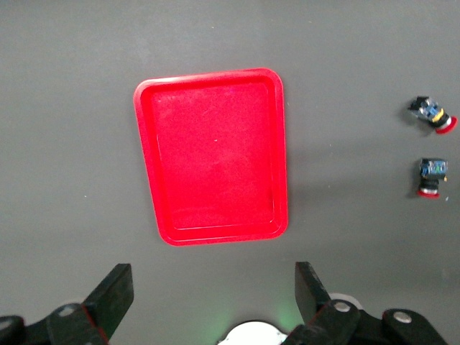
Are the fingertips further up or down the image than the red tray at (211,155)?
down

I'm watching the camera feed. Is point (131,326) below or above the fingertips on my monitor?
below

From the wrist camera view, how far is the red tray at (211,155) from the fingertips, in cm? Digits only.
39.8

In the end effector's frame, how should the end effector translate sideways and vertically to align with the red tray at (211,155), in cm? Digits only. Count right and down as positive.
-3.1, -6.7

